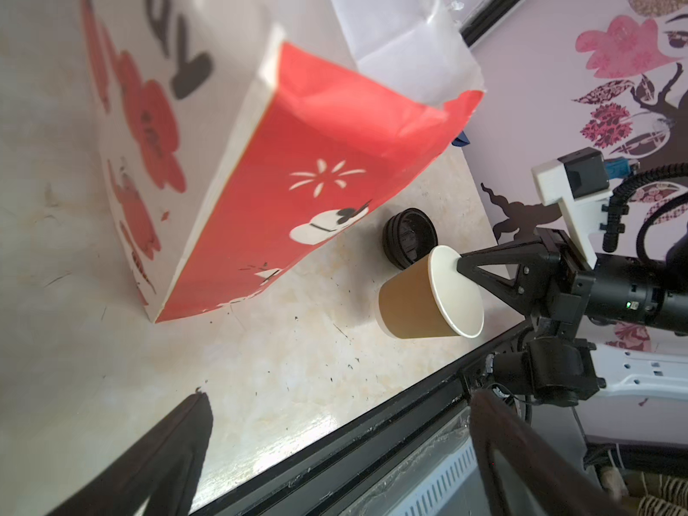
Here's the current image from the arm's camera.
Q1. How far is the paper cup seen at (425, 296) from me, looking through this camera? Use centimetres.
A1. 28.0

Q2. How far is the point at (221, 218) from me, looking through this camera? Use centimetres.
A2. 10.0

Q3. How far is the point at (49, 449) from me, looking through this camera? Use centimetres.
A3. 19.1

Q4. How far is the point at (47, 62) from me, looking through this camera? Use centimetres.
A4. 25.3

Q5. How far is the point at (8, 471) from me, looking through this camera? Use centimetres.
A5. 17.9

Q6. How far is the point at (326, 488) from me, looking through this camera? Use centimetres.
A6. 29.3

